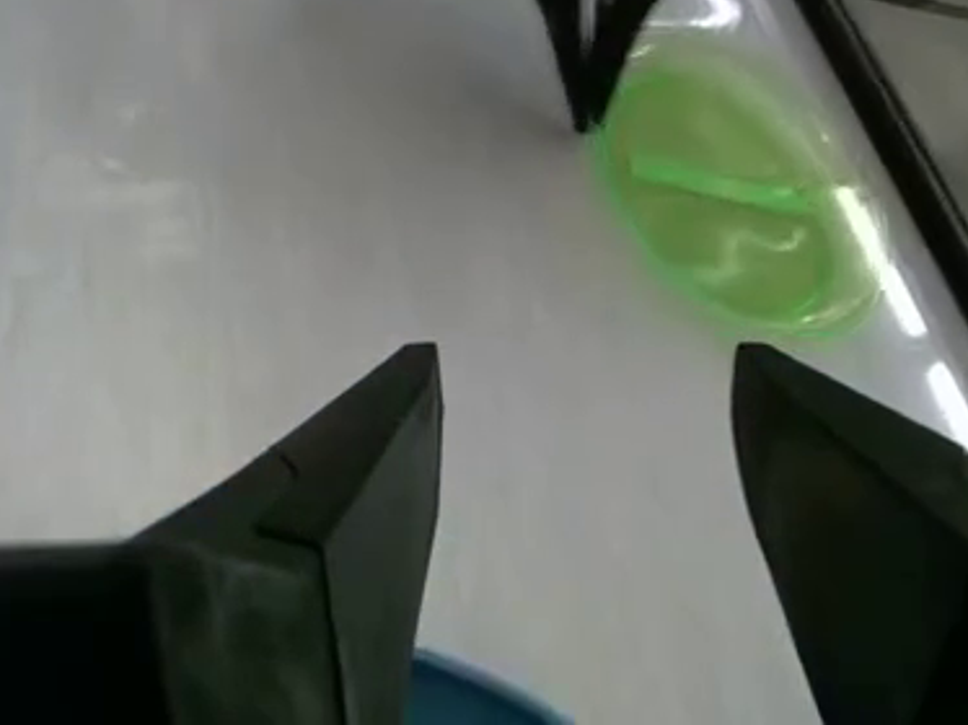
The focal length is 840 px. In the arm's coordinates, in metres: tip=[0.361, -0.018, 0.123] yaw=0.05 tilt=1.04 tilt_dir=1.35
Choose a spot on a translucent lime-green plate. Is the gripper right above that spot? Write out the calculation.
Translucent lime-green plate: at (741, 198)
Spot straight below the gripper: (328, 619)
Error right in the image ≈ 0.161 m
Error up in the image ≈ 0.193 m
Image right, in the arm's axes = (cos(yaw), sin(yaw)) = (cos(0.05), sin(0.05)) = (0.999, 0.050)
Image up, in the arm's axes = (-sin(yaw), cos(yaw)) = (-0.050, 0.999)
Move = error right * image right + error up * image up = 0.161 * (0.999, 0.050) + 0.193 * (-0.050, 0.999) = (0.151, 0.201) m
Goal = tip + move = (0.361, -0.018) + (0.151, 0.201) = (0.512, 0.183) m
Distance to move = sqrt(0.151^2 + 0.201^2) = 0.251 m
Lined up (within 0.02 m)? 0.251 >= 0.02, so no
